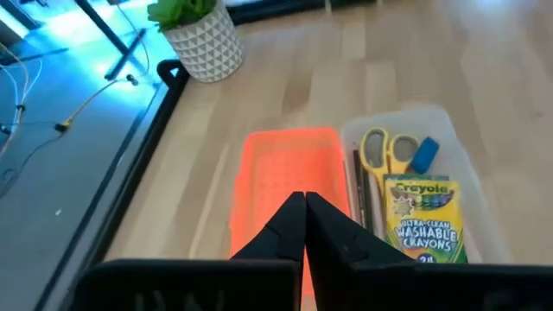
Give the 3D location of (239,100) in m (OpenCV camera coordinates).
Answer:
(-0.075, -0.111, 0.539)

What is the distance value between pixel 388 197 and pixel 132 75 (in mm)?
2894

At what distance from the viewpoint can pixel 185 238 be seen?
0.41 m

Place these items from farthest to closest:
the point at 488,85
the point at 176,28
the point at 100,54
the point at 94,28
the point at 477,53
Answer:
the point at 94,28 > the point at 100,54 > the point at 176,28 > the point at 477,53 > the point at 488,85

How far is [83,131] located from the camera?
2354mm

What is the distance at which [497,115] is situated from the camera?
363mm

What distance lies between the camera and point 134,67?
8.865 ft

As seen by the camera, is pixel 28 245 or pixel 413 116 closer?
pixel 413 116

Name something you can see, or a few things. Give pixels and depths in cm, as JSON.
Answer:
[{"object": "green-and-yellow crayon box", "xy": [422, 219], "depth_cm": 27.9}]

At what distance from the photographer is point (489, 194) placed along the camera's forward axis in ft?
1.03

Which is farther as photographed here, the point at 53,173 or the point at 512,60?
the point at 53,173

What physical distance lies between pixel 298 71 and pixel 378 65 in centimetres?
14.4

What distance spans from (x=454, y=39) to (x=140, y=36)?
11.000 feet

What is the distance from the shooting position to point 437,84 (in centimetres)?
41.9

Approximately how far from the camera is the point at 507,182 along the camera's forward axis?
31.5 cm

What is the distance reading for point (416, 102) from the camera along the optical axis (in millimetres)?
413

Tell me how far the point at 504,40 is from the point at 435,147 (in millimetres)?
240

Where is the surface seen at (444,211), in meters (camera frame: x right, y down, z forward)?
(0.165, 0.053, 0.277)
